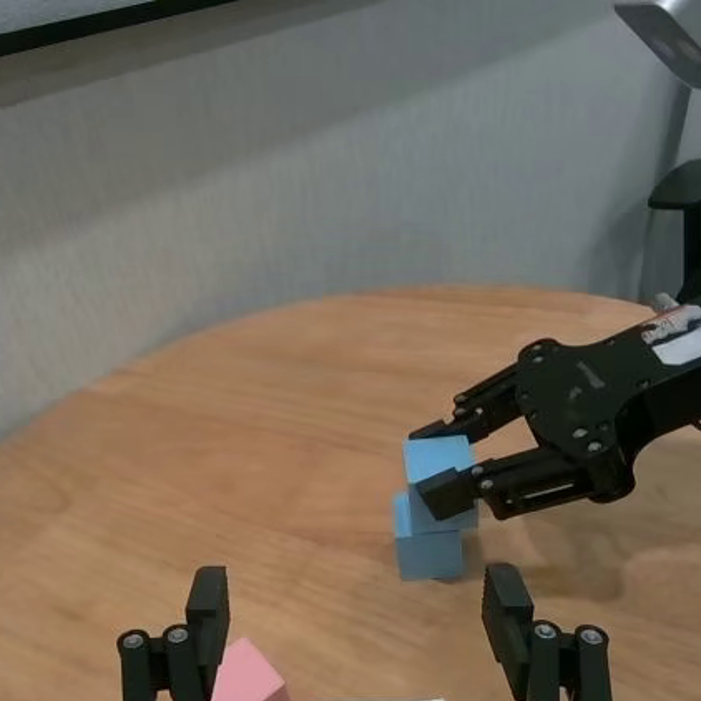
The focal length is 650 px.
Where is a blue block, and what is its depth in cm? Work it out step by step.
Position in the image: (424, 555)
Endpoints: (395, 537), (458, 534)
Apparent span = sqrt((458 - 395)^2 + (537 - 534)^2) = 63 px
Actual span ≈ 2.9 cm
Depth = focal length * actual span / apparent span = 650 * 2.9 / 63 = 29.9 cm
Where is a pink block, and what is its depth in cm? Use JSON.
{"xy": [250, 688], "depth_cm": 24.8}
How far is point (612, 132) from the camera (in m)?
1.068
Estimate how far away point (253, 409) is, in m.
0.461
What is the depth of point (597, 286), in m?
1.218
